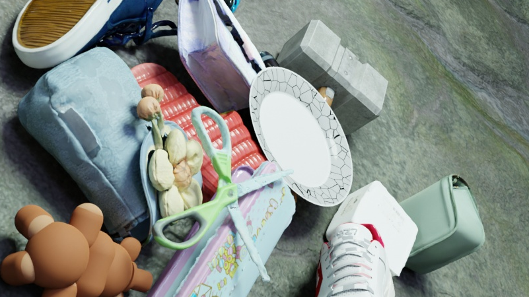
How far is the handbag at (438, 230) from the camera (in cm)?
84.2
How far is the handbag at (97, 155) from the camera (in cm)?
57.8
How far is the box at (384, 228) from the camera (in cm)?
80.7
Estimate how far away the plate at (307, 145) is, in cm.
75.5
